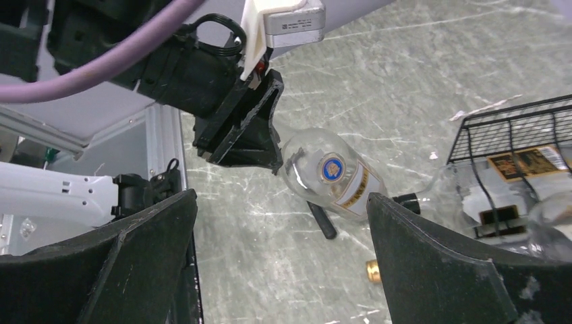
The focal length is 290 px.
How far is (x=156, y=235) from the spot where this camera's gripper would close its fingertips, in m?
0.061

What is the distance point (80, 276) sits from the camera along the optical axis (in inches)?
2.74

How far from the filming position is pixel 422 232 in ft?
0.291

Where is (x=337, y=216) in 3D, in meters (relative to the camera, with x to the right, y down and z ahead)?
(0.074, 0.088, 0.464)

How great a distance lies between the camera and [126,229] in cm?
9.2

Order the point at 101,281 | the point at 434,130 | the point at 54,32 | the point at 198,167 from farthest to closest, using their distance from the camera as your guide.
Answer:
the point at 198,167
the point at 434,130
the point at 54,32
the point at 101,281

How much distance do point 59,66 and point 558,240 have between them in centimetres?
39.8

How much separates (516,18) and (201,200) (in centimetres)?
63.5

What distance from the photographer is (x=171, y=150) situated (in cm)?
62.6

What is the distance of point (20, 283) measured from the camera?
5.5 cm

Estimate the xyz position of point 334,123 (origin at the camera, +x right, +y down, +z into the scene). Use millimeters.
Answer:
(78, -65, 523)

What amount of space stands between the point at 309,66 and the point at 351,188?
0.335 m

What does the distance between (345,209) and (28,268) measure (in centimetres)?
33.7

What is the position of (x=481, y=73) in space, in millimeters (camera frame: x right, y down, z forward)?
(307, -141, 469)

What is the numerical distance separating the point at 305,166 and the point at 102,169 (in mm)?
579

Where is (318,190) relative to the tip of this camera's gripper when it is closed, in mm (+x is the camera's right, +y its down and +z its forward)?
(36, 15, 182)

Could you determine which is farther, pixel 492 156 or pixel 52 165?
pixel 52 165

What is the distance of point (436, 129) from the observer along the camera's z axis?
0.461 m

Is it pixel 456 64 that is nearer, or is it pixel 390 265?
pixel 390 265

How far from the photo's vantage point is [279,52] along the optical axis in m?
0.628

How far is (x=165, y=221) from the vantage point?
0.114 metres

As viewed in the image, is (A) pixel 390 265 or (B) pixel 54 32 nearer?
(A) pixel 390 265

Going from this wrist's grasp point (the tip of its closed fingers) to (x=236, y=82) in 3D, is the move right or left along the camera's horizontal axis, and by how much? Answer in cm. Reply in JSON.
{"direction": "left", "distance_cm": 3.6}

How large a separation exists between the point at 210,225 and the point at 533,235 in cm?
45.9

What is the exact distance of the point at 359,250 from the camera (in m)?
0.436

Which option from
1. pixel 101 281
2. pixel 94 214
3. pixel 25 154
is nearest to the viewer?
pixel 101 281

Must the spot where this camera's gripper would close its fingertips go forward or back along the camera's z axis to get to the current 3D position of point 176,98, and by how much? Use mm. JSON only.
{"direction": "forward", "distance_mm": 75}
